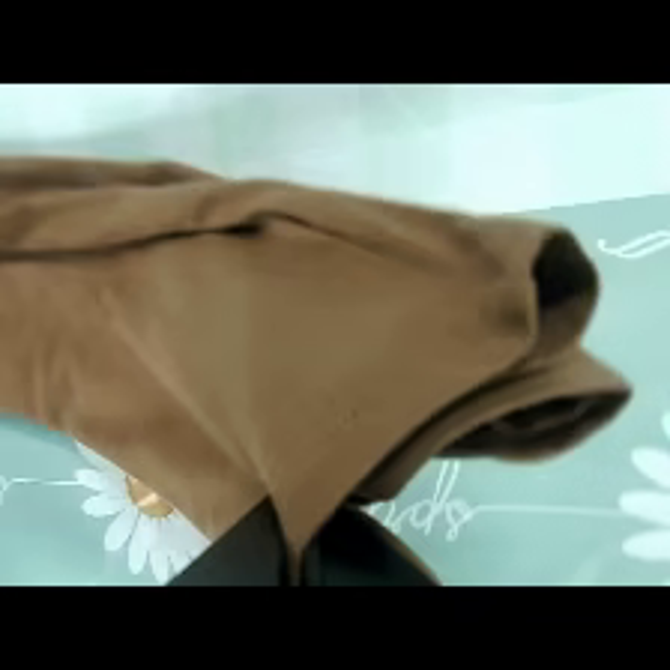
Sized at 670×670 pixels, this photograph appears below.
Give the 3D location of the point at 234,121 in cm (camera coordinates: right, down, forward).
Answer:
(-2.8, -12.5, 34.0)

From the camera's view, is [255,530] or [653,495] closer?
[255,530]

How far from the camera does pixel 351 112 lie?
0.314 meters

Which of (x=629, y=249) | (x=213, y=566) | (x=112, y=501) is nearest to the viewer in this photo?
(x=213, y=566)

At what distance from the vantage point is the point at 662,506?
29.7 cm

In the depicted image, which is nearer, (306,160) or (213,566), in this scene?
(213,566)

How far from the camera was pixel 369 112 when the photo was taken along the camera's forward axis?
31.0cm

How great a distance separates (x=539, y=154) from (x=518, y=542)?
178 mm

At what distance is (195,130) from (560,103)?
0.174 meters

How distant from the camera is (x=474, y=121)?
292 mm

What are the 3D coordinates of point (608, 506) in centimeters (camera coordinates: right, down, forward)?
(14.2, 6.0, 30.7)

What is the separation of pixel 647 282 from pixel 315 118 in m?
0.163

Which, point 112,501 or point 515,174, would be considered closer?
point 515,174

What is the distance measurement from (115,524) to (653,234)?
33.8cm

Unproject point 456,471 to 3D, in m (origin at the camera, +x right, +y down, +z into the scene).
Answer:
(0.080, 0.048, 0.332)

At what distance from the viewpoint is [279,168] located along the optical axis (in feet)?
1.107

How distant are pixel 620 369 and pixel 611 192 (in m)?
0.073

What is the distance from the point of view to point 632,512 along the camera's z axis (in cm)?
30.3

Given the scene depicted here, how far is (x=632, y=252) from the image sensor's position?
27.8 cm

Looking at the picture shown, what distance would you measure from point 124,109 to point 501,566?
305 mm

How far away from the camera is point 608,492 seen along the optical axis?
0.306 metres

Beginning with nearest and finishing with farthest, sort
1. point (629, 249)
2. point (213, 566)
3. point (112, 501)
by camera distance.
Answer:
point (213, 566) → point (629, 249) → point (112, 501)

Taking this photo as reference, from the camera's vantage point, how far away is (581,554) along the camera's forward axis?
31.8 centimetres
